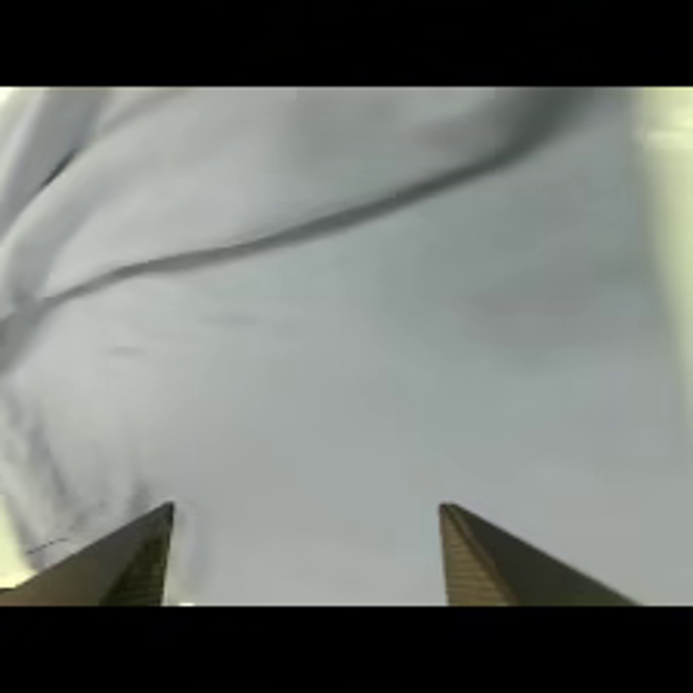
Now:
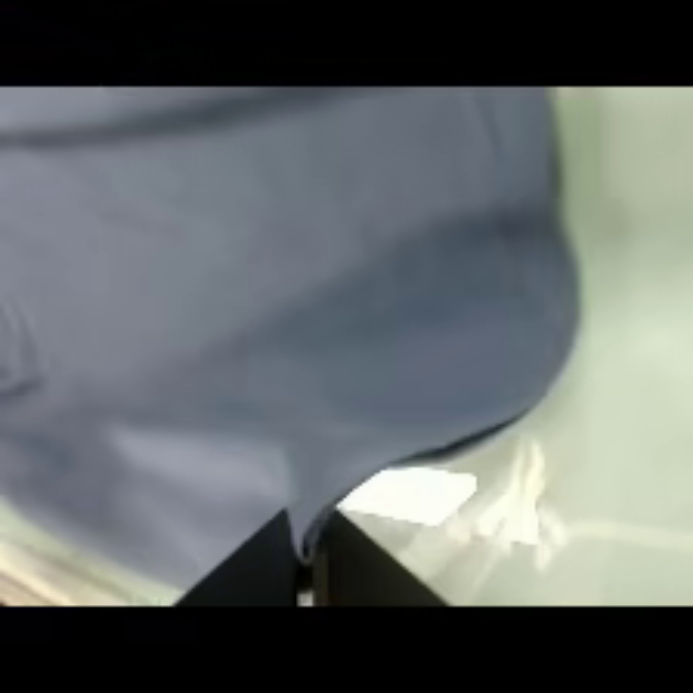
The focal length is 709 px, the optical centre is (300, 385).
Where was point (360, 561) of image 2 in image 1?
on the gripper
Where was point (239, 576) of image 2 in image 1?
on the gripper
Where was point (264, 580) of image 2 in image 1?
on the gripper
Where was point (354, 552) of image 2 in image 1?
on the gripper
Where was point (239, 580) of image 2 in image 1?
on the gripper
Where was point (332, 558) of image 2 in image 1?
on the gripper
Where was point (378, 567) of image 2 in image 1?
on the gripper
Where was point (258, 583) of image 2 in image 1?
on the gripper
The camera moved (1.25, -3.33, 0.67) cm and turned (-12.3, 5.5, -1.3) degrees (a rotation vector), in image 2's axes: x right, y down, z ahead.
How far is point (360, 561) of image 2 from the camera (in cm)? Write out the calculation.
In image 1: it moves with the camera, so can't triangulate
Depth by eye ~ 15.2 cm
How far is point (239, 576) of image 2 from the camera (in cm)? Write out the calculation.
In image 1: it moves with the camera, so can't triangulate
Depth by eye ~ 14.3 cm
